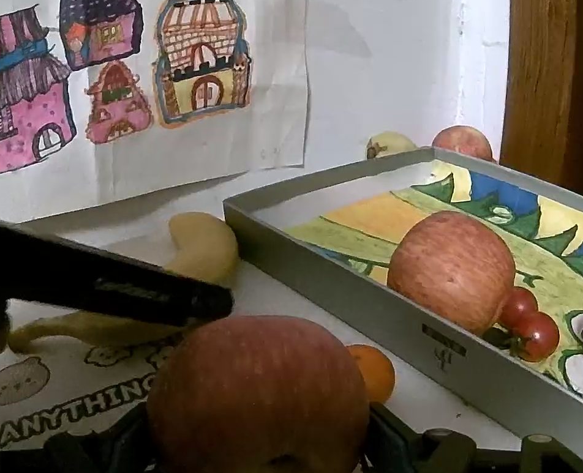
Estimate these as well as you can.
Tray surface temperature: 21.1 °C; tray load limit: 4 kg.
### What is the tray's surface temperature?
The tray's surface temperature is 21.1 °C.

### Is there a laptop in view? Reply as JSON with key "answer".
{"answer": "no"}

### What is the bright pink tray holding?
The tray is grey rather than pink, and it holds round reddish fruit.

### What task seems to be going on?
Putting fruit into a tray.

### How far is the red apple seen at <259, 418> from me, looking through this camera (inches)?
around 3.9 inches

